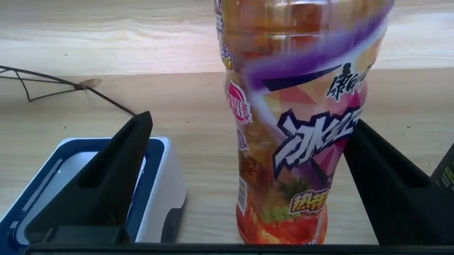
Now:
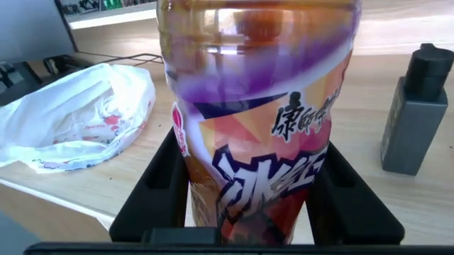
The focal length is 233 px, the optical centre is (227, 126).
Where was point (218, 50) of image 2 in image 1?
moved
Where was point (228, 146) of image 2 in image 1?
moved
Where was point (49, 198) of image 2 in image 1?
out of view
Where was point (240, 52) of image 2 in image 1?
moved
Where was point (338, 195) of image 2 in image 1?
on the gripper
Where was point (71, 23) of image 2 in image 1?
out of view
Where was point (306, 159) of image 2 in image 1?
on the gripper
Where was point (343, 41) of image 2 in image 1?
on the gripper
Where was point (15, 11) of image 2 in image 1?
out of view
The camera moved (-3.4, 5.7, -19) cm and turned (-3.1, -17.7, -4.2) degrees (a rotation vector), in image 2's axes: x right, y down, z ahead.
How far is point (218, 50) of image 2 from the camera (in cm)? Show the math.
In image 1: it moved, so can't triangulate
Depth ~ 5.8 cm
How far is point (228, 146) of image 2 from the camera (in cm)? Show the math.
In image 1: it moved, so can't triangulate
Depth ~ 7.2 cm
